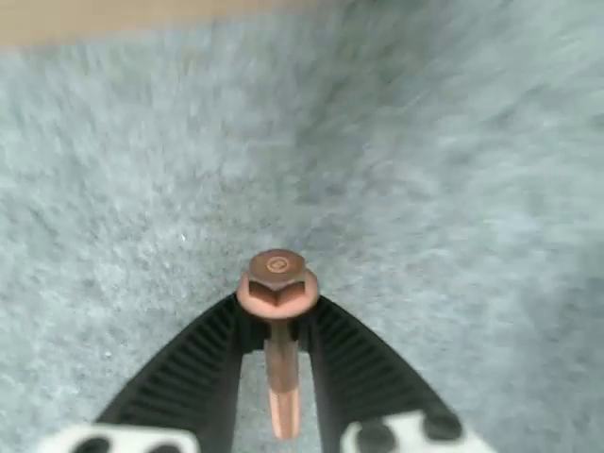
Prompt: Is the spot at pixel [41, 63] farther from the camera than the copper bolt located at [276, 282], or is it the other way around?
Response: spot at pixel [41, 63]

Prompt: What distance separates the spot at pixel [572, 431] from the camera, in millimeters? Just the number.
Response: 264

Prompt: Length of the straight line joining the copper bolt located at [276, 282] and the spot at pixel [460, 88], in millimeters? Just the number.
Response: 146

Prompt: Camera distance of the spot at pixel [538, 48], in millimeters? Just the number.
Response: 201

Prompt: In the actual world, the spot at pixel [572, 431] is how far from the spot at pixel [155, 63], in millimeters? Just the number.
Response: 315

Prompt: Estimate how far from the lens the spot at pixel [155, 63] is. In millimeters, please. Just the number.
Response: 185

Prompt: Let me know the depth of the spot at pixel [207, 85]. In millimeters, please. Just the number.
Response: 190

